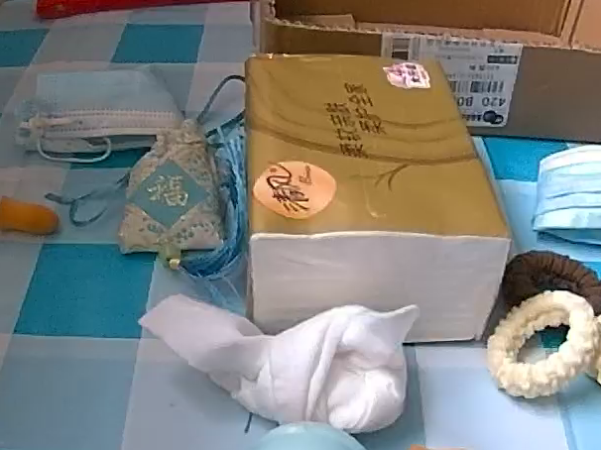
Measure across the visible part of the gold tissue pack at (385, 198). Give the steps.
Actual span ≈ 9.5 cm
Edges: (249, 198), (498, 198)
Apparent span = 498 − 249 = 249 px
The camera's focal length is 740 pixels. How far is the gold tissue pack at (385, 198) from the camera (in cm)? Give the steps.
Distance = focal length × actual span / apparent span = 740 × 9.5 / 249 = 28.2 cm
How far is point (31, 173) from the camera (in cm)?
37.5
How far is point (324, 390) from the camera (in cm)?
25.3
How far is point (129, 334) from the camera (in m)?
0.303
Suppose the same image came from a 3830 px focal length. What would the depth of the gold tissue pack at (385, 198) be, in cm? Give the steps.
Distance = focal length × actual span / apparent span = 3830 × 9.5 / 249 = 146.1 cm
